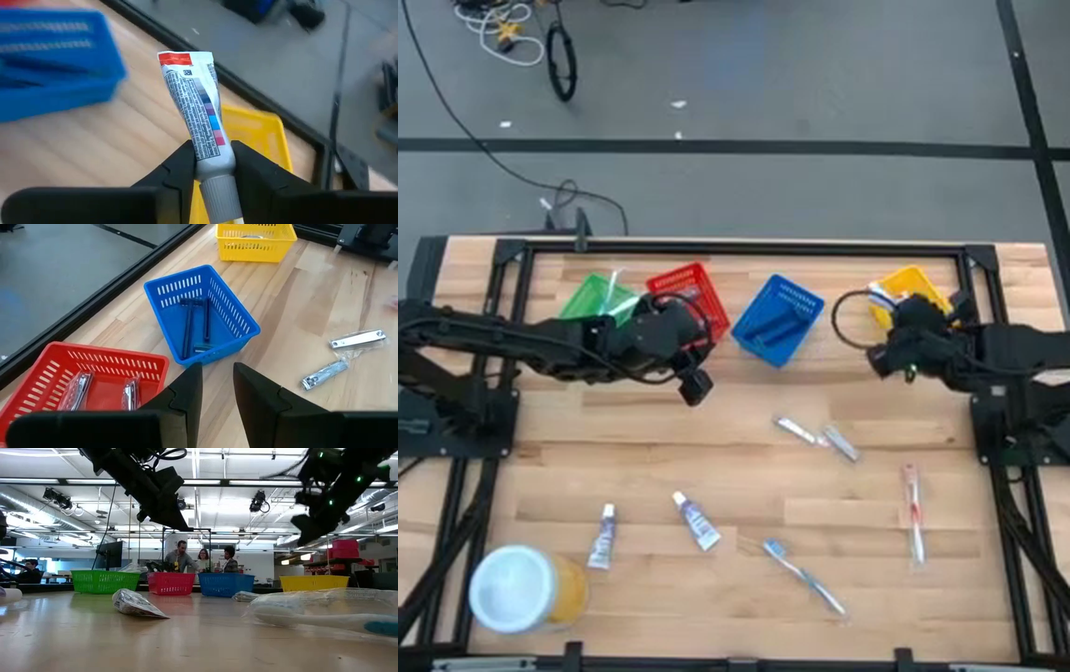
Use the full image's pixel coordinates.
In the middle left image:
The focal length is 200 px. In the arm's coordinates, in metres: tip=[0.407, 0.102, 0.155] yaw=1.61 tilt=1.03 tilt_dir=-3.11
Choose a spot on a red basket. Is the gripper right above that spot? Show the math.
Red basket: at (107, 390)
Going straight down, the gripper lands at: (208, 441)
Offset right in the image ≈ -0.134 m
Offset up in the image ≈ 0.060 m
Image right, in the arm's axes = (cos(yaw), sin(yaw)) = (cos(1.61), sin(1.61)) = (-0.039, 0.999)
Image up, in the arm's axes = (-sin(yaw), cos(yaw)) = (-0.999, -0.039)
Move = offset right * image right + offset up * image up = -0.134 * (-0.039, 0.999) + 0.060 * (-0.999, -0.039) = (-0.055, -0.136) m
Goal = tip + move = (0.407, 0.102) + (-0.055, -0.136) = (0.352, -0.034) m
Length of the move = sqrt((-0.055)^2 + (-0.136)^2) = 0.147 m
Lined up (within 0.02 m)? 0.147 >= 0.02, so no
